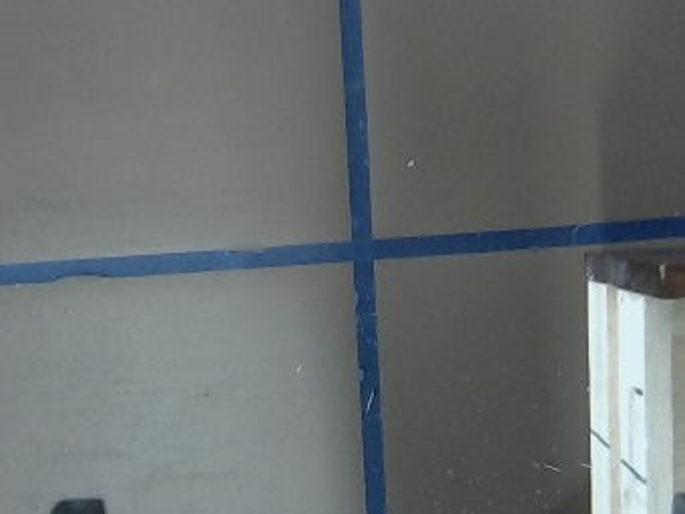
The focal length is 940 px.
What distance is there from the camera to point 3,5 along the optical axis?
1.374 feet

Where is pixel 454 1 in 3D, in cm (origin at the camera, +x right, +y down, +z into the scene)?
(5.0, -11.4, 42.2)

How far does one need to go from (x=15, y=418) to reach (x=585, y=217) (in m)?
0.287

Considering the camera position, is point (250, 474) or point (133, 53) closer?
point (133, 53)

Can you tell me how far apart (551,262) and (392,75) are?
0.113m

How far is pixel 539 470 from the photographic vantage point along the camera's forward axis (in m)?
0.455

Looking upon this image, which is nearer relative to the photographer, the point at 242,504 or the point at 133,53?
the point at 133,53

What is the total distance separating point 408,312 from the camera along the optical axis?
0.443 m

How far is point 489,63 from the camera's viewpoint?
0.426 metres

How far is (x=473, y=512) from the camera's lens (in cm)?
45.8

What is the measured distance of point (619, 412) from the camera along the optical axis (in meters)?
0.305

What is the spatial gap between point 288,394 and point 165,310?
0.071 metres

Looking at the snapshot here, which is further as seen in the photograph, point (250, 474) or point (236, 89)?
point (250, 474)

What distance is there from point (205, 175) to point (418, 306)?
0.116 meters

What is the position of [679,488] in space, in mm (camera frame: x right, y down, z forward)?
(120, 82, 334)

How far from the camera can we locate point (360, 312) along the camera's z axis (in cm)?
44.2

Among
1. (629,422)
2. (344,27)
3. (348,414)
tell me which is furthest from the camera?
(348,414)

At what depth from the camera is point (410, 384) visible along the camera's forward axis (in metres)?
0.448

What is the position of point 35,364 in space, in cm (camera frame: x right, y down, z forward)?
(-14.7, 5.1, 44.4)

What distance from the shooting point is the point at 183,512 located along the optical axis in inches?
17.97

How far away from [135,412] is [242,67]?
17.1 centimetres

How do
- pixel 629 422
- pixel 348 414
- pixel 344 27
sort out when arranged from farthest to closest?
1. pixel 348 414
2. pixel 344 27
3. pixel 629 422

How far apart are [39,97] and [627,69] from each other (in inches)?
10.47
